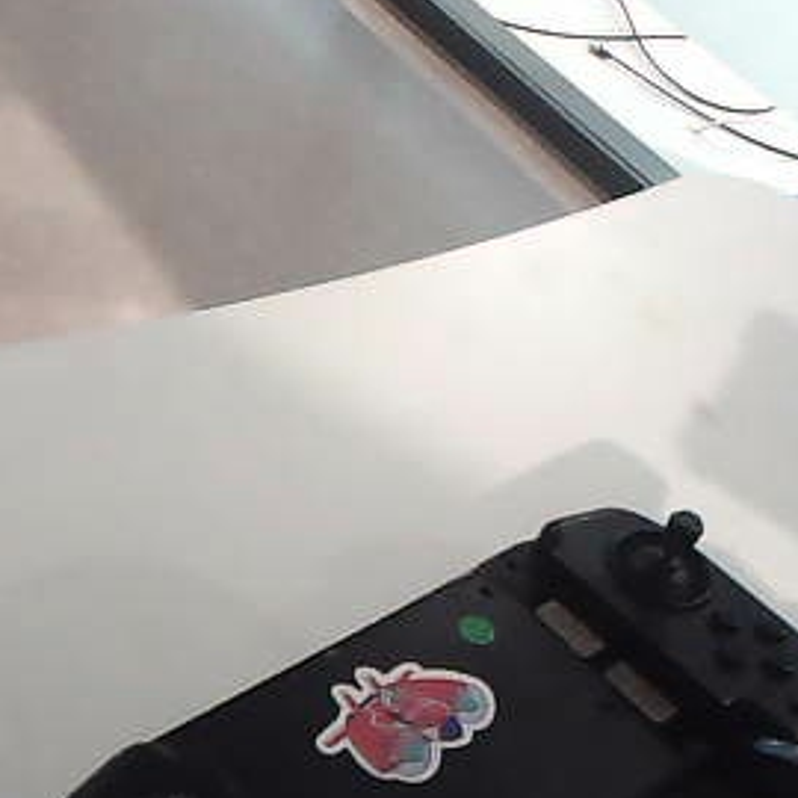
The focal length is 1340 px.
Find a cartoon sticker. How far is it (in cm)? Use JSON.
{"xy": [406, 713], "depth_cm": 34.6}
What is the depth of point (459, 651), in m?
0.36
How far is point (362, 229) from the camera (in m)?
1.76
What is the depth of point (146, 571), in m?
0.40
